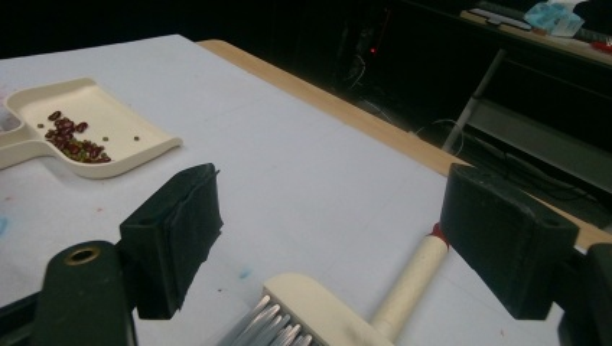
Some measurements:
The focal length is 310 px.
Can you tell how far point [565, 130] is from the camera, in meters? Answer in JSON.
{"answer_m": 1.303}
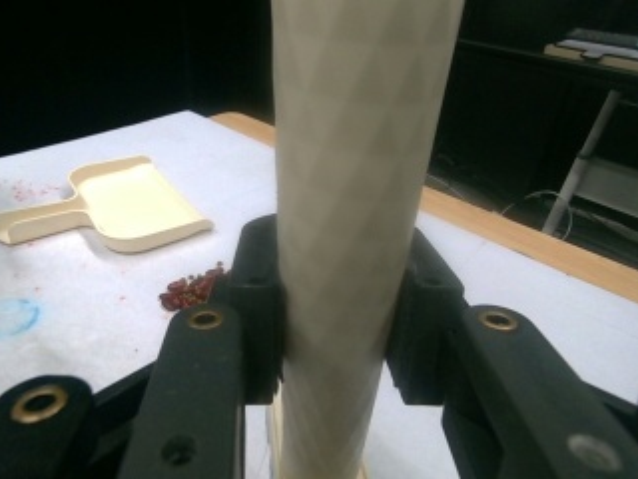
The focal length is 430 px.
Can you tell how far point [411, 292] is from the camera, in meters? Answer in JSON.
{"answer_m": 0.079}
